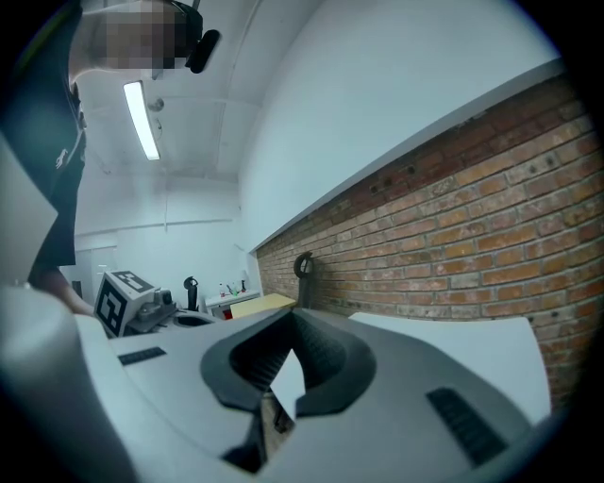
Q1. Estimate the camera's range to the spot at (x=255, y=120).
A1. Close to 1606 millimetres.

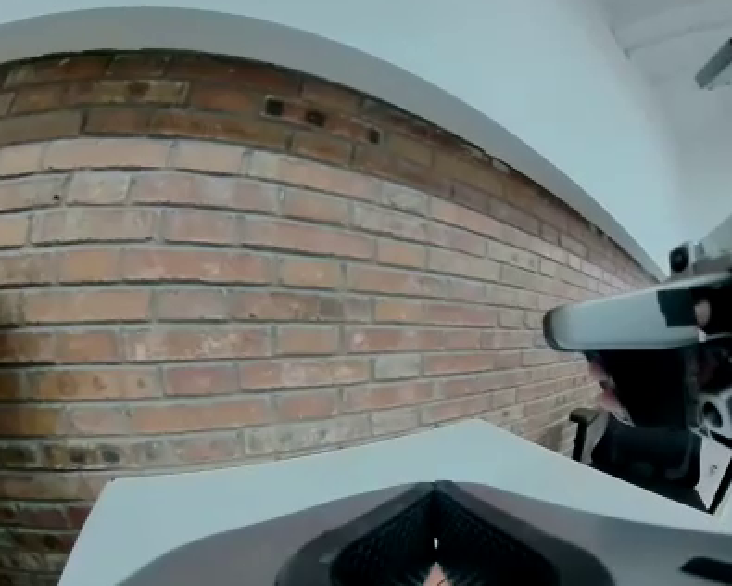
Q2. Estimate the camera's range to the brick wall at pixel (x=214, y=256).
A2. Close to 437 millimetres.

